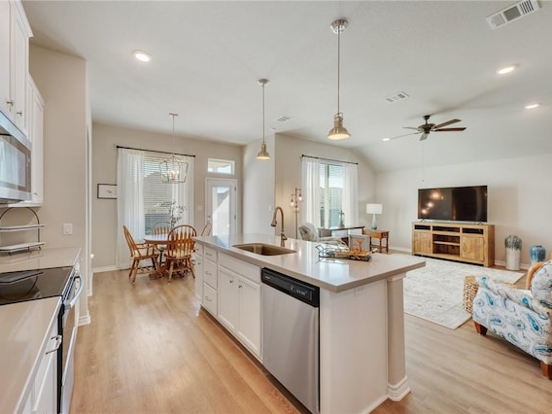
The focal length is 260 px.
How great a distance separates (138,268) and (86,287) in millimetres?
1908

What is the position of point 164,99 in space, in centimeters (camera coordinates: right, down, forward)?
(-167, -160, 383)

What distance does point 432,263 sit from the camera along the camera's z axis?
5.89m

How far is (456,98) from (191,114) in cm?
417

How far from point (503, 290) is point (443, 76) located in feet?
8.23

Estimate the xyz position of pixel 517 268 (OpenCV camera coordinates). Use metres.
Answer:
(4.88, 1.25, 5.44)

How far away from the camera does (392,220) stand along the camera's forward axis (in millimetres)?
7926

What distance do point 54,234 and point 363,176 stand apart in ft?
24.1

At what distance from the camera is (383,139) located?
6369mm

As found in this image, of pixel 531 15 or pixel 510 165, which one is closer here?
pixel 531 15

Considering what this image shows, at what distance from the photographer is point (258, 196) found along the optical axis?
6.20 m

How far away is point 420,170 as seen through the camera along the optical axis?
7.25m

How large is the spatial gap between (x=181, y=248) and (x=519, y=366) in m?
4.45

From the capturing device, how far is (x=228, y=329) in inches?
101

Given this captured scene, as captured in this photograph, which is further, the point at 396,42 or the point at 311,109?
the point at 311,109

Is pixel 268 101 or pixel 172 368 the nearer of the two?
pixel 172 368

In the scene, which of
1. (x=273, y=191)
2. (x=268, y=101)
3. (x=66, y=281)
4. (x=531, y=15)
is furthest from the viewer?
(x=273, y=191)

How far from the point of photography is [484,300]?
263 centimetres

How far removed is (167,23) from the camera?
88.7 inches

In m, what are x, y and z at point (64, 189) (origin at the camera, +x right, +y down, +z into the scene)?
(-2.22, -0.18, 2.66)

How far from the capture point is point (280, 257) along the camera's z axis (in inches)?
84.2

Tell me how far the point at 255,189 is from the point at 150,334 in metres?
4.17

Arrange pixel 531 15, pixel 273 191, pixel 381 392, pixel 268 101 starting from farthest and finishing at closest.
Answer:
pixel 273 191, pixel 268 101, pixel 531 15, pixel 381 392
